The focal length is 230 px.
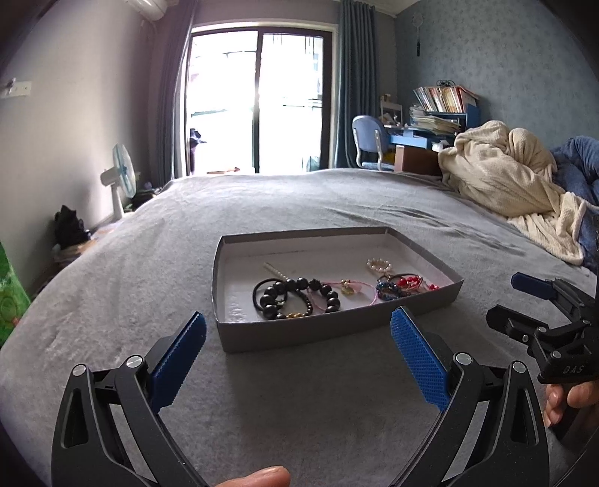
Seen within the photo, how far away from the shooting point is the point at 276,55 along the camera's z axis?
6.812 feet

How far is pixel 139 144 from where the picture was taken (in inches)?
69.96

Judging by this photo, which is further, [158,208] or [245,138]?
[245,138]

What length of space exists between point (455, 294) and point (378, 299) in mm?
109

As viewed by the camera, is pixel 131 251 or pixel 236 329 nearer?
pixel 236 329

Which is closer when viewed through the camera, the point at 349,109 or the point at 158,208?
the point at 158,208

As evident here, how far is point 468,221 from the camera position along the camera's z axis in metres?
0.644

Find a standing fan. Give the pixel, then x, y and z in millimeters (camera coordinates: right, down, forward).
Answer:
[122, 180], at (-1252, -476, 1221)

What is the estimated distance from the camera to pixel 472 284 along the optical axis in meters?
0.288

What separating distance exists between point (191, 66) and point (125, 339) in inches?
124.25

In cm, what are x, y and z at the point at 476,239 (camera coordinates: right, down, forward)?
(45.3, -1.9, 46.2)

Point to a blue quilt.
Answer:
(584, 168)

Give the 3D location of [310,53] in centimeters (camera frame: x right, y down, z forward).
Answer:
(13.8, -235.4, 206.1)

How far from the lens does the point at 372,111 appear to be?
2123mm

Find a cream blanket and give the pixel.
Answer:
(513,180)

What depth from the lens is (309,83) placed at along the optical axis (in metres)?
2.235

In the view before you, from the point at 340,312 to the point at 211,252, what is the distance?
24.6cm

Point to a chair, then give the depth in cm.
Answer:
[369, 142], 143.1 cm

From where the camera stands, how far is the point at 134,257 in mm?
311

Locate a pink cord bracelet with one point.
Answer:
[348, 287]

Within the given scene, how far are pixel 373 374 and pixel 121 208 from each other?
74.36 inches

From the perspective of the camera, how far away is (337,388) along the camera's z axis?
15.4 cm

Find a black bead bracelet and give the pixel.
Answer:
[300, 296]
